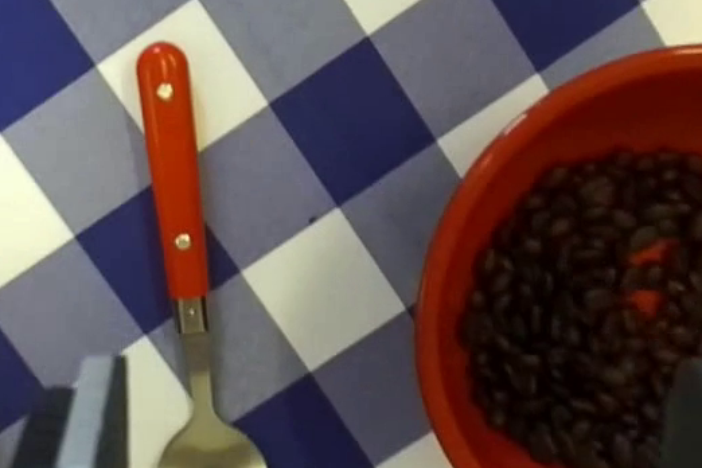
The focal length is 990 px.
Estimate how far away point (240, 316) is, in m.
0.354
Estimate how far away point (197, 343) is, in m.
0.348
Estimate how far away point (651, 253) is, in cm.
34.6
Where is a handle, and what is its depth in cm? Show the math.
Position in the image: (162, 66)
Edge pixels: (158, 44), (190, 297)
Apparent size = √((190 - 158)² + (297 - 44)²) = 255 px
Physical size ≈ 8.6 cm
Depth = focal length · physical size / apparent size = 990 · 8.6 / 255 = 33.4 cm
